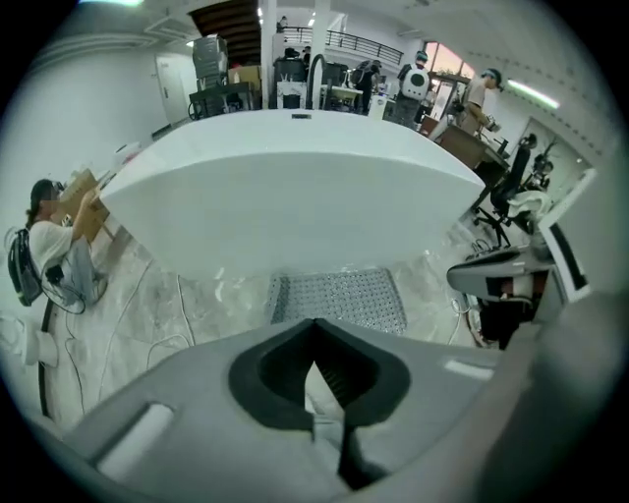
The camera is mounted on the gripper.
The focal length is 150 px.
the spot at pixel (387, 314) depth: 62.1cm
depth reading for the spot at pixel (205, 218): 35.0cm
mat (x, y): (338, 297)
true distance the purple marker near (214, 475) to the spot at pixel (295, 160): not found
